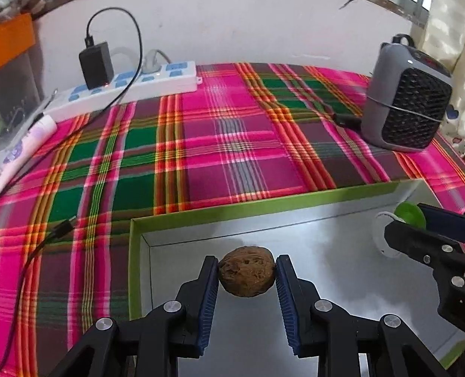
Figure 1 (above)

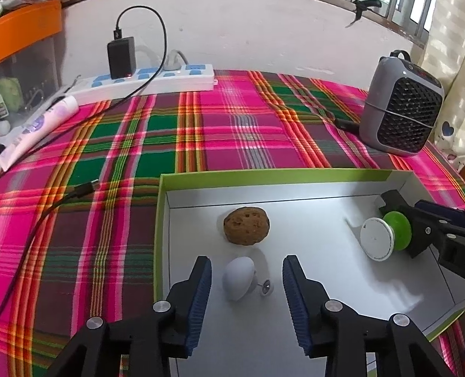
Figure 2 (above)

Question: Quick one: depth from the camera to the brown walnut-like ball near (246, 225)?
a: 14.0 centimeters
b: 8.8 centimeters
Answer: a

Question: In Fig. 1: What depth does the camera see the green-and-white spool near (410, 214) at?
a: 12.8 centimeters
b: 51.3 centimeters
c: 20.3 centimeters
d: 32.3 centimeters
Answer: a

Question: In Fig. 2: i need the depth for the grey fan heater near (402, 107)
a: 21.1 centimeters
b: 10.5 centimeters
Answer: a

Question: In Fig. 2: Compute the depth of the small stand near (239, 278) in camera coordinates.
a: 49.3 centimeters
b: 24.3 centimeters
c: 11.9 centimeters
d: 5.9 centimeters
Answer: c

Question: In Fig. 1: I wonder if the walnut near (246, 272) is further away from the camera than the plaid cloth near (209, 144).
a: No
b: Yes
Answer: a

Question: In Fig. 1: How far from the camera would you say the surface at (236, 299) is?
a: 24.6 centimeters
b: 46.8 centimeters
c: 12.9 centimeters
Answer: c

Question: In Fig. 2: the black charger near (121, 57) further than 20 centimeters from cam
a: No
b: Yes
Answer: b

